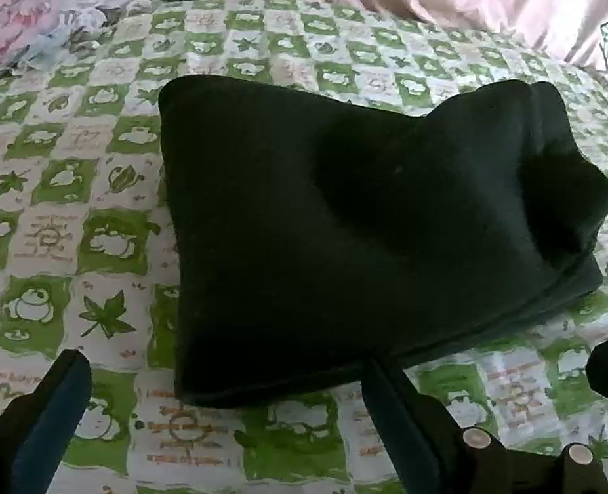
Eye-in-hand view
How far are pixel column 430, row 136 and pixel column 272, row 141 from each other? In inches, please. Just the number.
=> 3
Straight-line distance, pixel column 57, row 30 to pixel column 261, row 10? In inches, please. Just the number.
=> 9
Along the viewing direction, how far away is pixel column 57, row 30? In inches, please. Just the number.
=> 12
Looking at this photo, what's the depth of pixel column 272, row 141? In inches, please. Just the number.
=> 7
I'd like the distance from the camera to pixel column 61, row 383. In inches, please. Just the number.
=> 3
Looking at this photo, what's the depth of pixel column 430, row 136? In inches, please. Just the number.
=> 7
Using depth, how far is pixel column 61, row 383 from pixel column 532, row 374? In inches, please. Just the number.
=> 8
